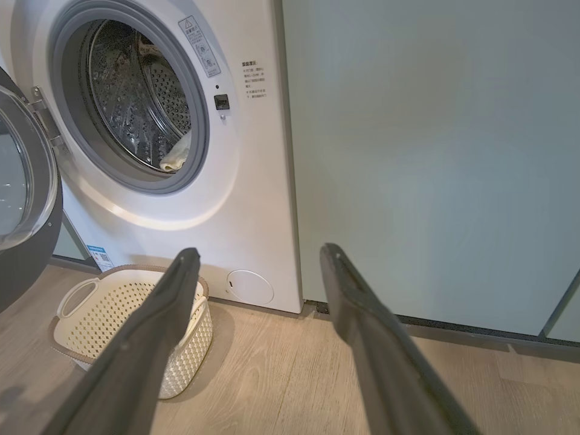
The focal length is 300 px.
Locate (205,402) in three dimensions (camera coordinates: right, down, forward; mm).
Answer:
(-157, 342, 528)

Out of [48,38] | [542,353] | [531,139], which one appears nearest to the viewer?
[531,139]

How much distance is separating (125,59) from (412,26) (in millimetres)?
596

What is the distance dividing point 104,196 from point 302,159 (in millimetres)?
471

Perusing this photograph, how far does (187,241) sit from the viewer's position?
2.019 ft

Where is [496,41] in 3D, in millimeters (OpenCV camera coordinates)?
(213, -182, 314)

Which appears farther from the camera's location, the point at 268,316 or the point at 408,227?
the point at 268,316

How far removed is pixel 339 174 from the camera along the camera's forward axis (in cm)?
44.1

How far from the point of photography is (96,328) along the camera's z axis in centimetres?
61.3

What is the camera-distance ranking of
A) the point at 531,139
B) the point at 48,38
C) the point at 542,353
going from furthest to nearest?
the point at 542,353
the point at 48,38
the point at 531,139

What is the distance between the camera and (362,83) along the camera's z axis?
36.5cm

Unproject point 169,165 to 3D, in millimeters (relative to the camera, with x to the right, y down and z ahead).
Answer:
(-272, -118, 642)

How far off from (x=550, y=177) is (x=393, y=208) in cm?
18.6

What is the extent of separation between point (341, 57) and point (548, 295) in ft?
1.55

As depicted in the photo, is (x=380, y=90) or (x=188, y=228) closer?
(x=380, y=90)

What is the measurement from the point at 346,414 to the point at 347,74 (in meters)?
0.53

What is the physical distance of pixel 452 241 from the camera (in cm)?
46.0

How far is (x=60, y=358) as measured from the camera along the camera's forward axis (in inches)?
24.58

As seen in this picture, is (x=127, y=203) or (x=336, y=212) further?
(x=127, y=203)

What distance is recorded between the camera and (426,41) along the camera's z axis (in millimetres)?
328

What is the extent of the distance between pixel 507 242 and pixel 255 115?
400 millimetres

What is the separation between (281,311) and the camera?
0.67 m

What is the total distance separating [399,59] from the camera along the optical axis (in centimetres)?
34.3
